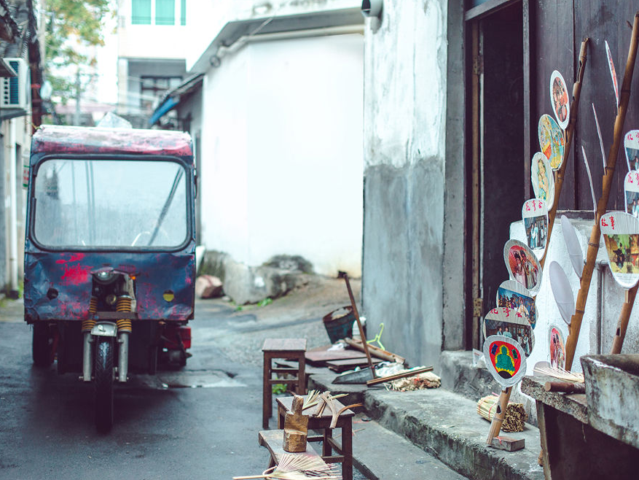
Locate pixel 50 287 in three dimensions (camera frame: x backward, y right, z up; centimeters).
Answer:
(-642, -232, -41)

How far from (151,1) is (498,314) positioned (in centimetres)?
2645

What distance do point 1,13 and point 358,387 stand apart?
7928mm

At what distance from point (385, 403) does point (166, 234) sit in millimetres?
2566

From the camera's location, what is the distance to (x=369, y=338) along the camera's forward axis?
8.18 metres

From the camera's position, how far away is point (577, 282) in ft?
14.8

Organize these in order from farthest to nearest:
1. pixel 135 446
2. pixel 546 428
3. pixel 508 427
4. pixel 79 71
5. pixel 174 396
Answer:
1. pixel 79 71
2. pixel 174 396
3. pixel 135 446
4. pixel 508 427
5. pixel 546 428

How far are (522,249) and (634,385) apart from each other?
5.98ft

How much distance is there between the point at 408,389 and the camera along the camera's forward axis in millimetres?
6293

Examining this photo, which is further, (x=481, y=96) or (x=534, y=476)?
(x=481, y=96)

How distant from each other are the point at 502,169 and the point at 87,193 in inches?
149

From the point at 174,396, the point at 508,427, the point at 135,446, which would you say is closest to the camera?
the point at 508,427

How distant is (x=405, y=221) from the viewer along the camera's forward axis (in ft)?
23.9

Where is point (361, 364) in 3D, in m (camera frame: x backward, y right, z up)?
(-7.18, 0.40, -1.20)

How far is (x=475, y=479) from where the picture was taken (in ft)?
14.8

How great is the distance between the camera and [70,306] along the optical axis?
637cm

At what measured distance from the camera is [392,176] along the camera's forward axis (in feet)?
25.1

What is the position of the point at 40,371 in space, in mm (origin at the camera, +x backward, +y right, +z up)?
(-8114, -3038, -1432)

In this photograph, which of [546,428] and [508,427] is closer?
[546,428]

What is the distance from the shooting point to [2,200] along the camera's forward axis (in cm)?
1414

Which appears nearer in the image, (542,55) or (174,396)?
(542,55)

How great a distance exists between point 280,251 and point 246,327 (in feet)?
8.23

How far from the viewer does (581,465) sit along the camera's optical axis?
2.92m
